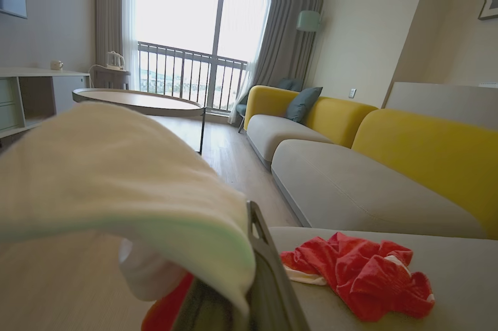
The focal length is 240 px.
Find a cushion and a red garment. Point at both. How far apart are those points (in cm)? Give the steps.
Cushion: pixel (351, 195), depth ≈ 85.2 cm
Red garment: pixel (389, 295), depth ≈ 31.6 cm
Offset in the image plane ≈ 21.6 cm
Depth offset = 85.2 − 31.6 = 53.6 cm
Distance = √(offset in the image plane² + depth offset²) = √(21.6² + 53.6²) = 57.8 cm
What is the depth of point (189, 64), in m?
3.522
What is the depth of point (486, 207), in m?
0.868
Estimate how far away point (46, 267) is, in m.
0.772
